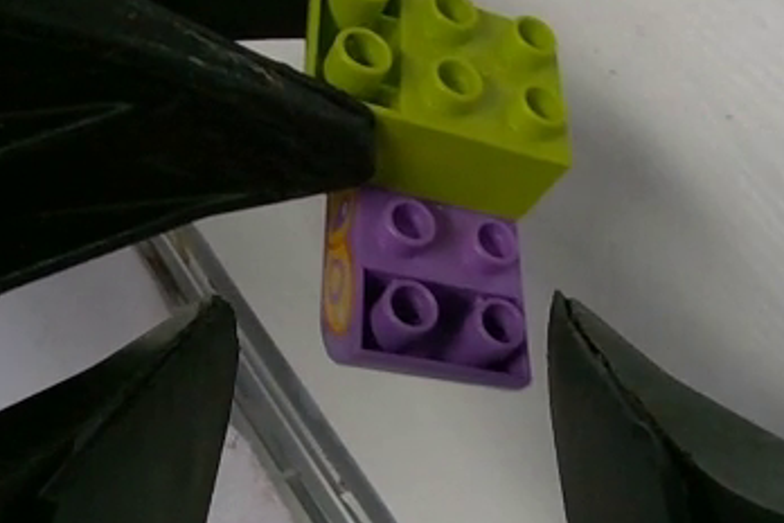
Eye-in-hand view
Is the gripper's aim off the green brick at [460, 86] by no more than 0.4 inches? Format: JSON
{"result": false}
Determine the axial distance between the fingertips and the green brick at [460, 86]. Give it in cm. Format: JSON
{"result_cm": 3.0}
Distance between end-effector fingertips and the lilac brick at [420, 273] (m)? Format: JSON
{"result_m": 0.010}
